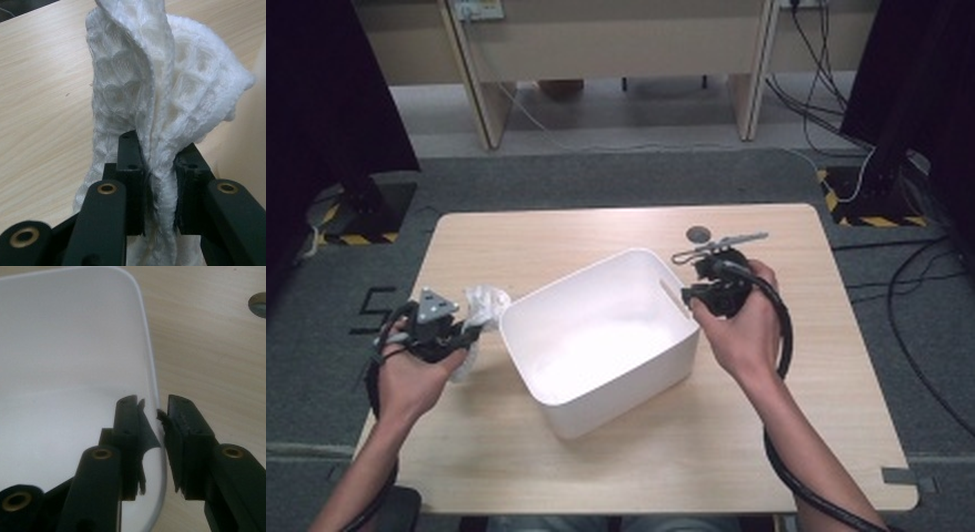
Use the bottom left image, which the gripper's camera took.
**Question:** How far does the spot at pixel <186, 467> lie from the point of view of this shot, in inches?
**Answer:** 3.1 inches

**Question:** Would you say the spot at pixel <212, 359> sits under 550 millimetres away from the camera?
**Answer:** yes

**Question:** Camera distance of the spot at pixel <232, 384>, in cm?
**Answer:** 28.0 centimetres

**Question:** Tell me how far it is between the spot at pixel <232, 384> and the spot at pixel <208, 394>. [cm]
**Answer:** 3.0 centimetres

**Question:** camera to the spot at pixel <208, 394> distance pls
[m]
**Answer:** 0.278 metres

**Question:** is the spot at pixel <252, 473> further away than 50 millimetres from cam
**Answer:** yes

